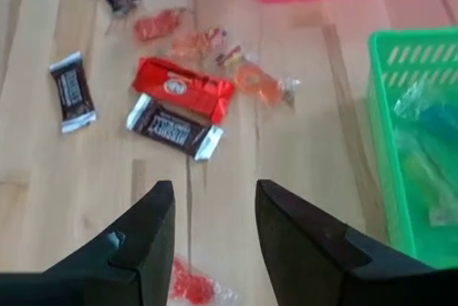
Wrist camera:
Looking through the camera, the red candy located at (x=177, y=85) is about 293 mm away.
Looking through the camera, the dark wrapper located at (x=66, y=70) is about 330 mm away.
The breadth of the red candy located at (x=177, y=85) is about 29 mm.
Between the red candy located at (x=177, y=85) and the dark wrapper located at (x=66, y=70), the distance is 111 mm.
